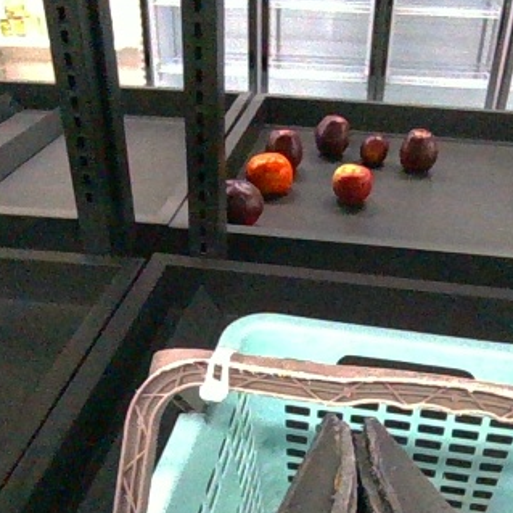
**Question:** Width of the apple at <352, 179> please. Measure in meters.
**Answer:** I'd say 0.07 m.

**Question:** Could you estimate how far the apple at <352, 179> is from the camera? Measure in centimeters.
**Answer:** About 120 cm.

